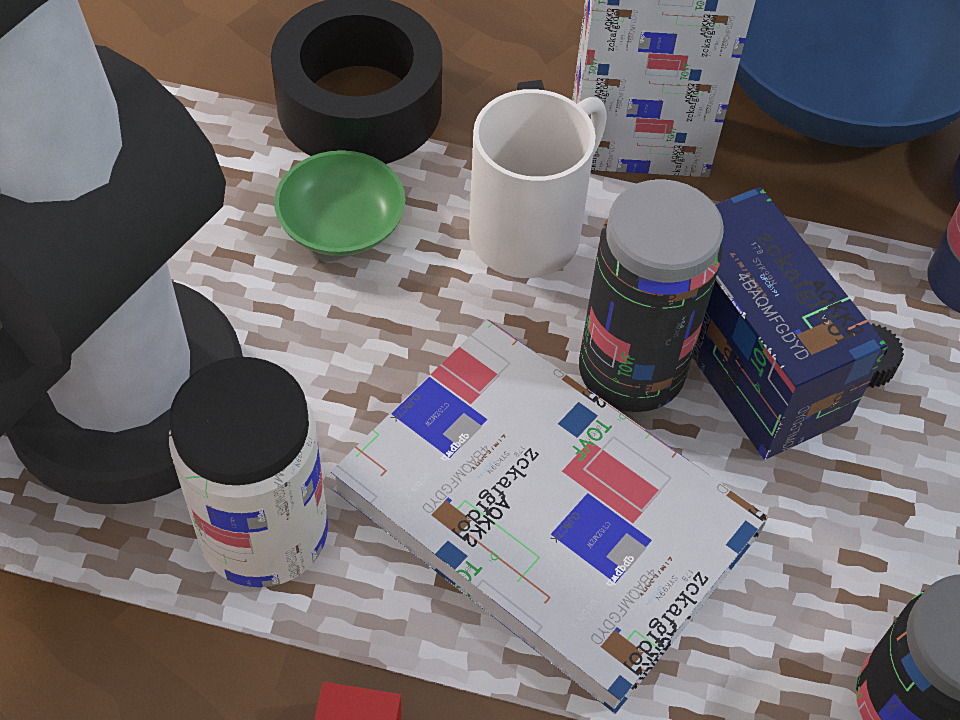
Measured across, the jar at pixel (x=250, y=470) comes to 6.8 centimetres.
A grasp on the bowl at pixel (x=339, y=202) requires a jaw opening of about 8.3 centimetres.
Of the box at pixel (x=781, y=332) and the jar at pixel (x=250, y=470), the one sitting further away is the box.
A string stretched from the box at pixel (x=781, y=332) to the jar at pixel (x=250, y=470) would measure 30.6 centimetres.
